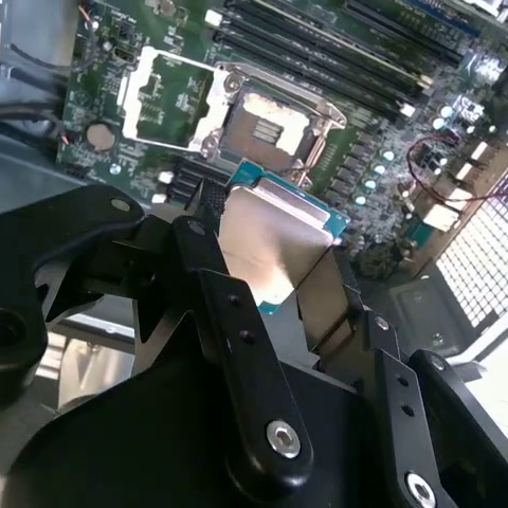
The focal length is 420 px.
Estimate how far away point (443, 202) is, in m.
0.32
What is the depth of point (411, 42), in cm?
27.7
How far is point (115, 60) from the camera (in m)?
0.28
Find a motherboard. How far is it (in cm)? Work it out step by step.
Pixel: (321, 92)
Endpoints: (66, 127), (495, 127)
Apparent span = 495 - 66 = 429 px
True span ≈ 31.7 cm
Distance = focal length × true span / apparent span = 420 × 31.7 / 429 = 31.0 cm
